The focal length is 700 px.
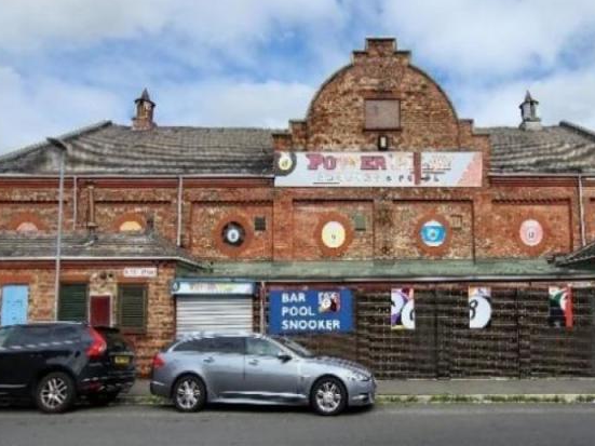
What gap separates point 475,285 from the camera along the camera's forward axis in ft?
62.1

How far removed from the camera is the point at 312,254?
81.2 feet

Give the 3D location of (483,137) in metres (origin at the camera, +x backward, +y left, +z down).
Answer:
(-24.95, -6.74, -3.10)

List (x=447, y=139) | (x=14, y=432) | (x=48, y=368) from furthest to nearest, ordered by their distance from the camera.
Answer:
(x=447, y=139) → (x=48, y=368) → (x=14, y=432)

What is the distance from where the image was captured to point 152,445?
32.5 feet

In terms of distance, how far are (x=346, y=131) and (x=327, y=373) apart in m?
13.7

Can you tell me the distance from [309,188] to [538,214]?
332 inches

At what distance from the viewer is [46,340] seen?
1396cm

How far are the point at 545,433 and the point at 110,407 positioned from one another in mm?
8316

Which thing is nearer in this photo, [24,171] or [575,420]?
[575,420]

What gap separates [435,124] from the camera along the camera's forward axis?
24859 mm

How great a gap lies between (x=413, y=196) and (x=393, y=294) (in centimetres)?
664

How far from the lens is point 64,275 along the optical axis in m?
19.3

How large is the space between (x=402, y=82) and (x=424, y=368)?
11.5 metres

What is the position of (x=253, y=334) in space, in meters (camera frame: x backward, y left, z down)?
(-13.82, 0.83, 2.15)

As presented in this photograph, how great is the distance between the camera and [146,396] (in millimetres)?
15436

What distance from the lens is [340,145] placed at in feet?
82.1

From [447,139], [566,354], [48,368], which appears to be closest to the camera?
[48,368]

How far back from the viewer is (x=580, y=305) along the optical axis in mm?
18135

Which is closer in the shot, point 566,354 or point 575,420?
point 575,420

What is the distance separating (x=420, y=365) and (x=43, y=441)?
10353 mm

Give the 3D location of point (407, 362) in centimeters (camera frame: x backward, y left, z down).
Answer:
(-1830, -289, 364)

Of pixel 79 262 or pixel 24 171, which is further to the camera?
pixel 24 171
